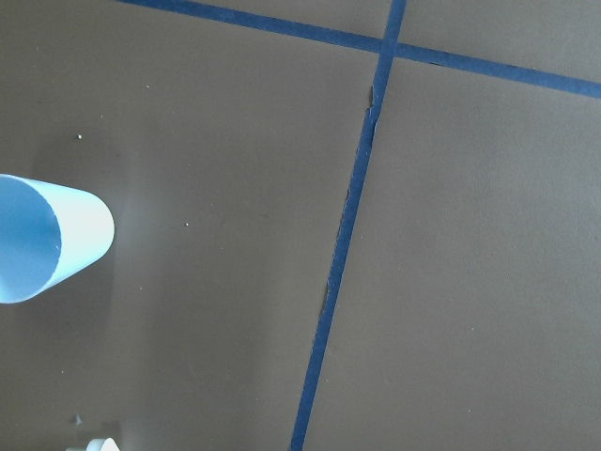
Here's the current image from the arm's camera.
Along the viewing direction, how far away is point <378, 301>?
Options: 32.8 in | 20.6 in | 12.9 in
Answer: 12.9 in
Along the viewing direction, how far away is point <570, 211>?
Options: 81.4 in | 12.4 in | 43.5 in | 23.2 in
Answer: 12.4 in
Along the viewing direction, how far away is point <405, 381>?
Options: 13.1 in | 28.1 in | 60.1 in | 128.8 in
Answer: 13.1 in
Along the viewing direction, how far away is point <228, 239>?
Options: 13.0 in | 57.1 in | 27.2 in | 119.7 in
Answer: 13.0 in
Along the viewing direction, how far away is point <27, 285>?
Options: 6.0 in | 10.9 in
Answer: 10.9 in
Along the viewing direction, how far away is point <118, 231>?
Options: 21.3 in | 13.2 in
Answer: 13.2 in
